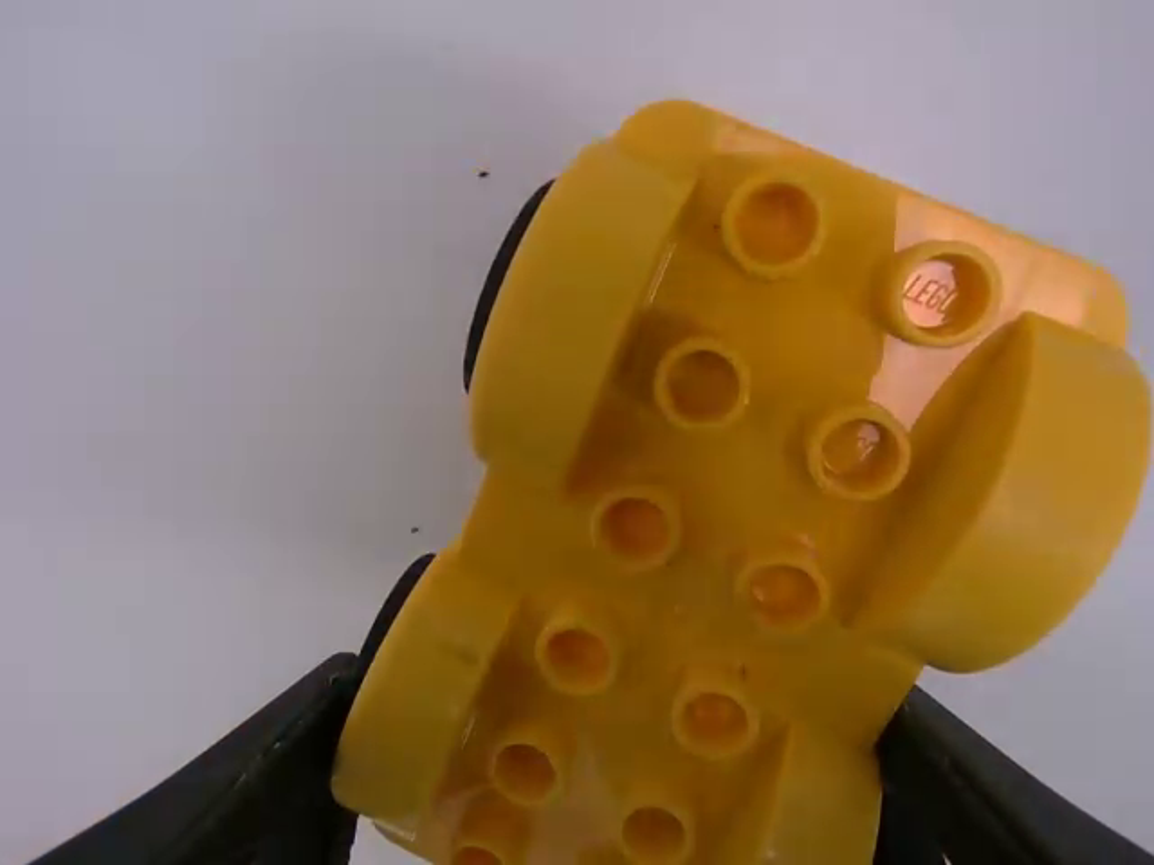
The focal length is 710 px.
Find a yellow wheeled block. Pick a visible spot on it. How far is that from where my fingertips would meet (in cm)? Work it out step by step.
Where the fingertips would meet: pixel (596, 694), depth ≈ 9.5 cm
Yellow wheeled block: pixel (704, 489), depth ≈ 7.0 cm
Ahead = object depth - fingertip depth = 7.0 - 9.5 = -2.5 cm
Right of the fingertips ≈ 1.1 cm
Down from the fingertips ≈ -2.9 cm
Total distance = sqrt(ahead^2 + right^2 + down^2) = sqrt((-2.5)^2 + 1.1^2 + (-2.9)^2) = 4.0 cm
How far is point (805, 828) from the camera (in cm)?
7.3
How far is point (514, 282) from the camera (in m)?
0.063
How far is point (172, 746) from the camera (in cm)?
16.0
